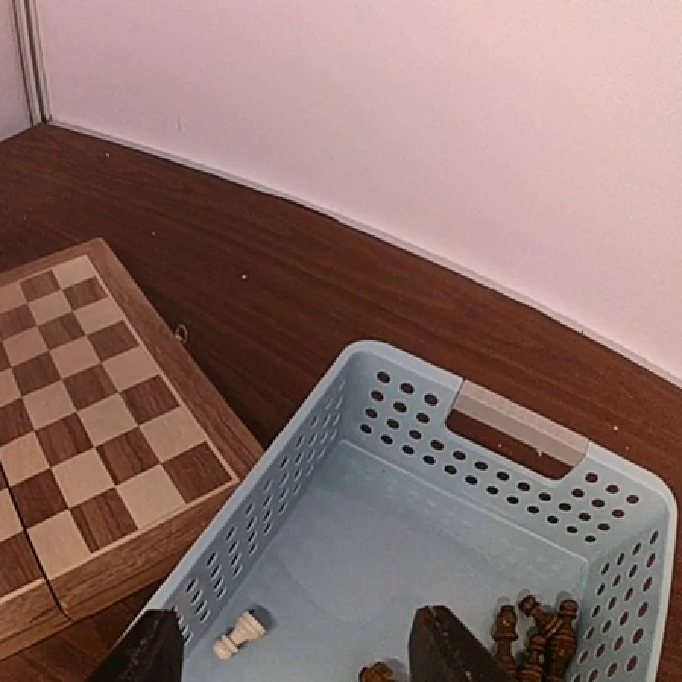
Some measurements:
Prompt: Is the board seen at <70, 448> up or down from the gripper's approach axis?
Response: To aim directly at the board seen at <70, 448>, the end effector must shift, in its own frame, down.

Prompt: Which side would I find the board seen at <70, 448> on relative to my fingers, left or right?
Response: Horizontally, the board seen at <70, 448> is offset from the gripper to the left.

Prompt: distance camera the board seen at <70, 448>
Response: The estimated depth of the board seen at <70, 448> from the camera is 28.6 cm.

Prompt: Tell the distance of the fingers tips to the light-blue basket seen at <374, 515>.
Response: The gap between the jaw tips and the light-blue basket seen at <374, 515> is about 21.4 cm.

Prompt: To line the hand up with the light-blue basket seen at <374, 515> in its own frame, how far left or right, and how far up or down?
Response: The sideways and vertical offset from the gripper's axis to the light-blue basket seen at <374, 515> is 4.9 cm to the right and 11.7 cm down.

